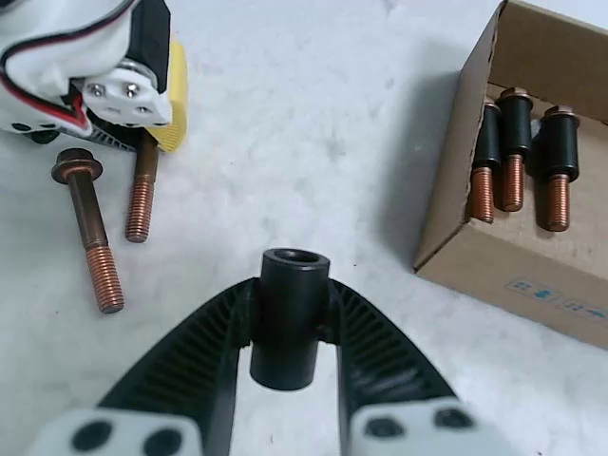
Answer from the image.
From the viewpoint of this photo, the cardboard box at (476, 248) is 0.154 m away.
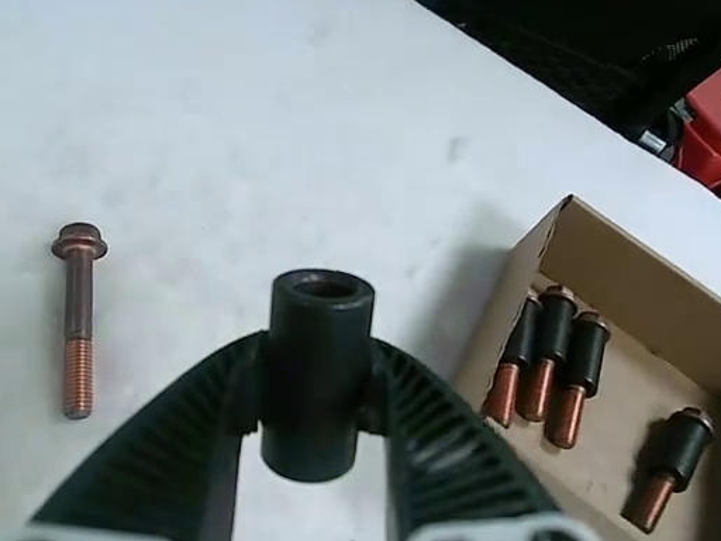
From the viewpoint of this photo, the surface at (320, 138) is 0.353 m away.
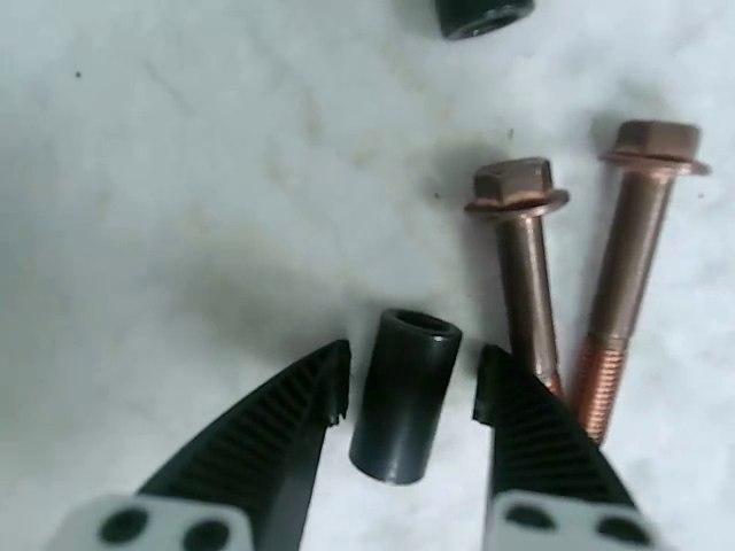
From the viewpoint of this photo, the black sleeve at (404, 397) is 0.129 m away.
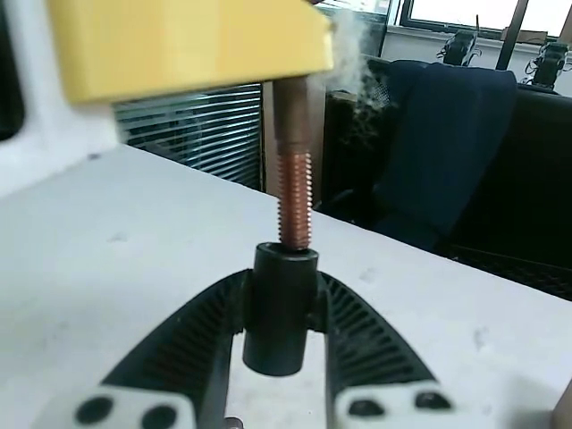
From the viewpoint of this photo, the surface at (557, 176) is 0.378 m away.
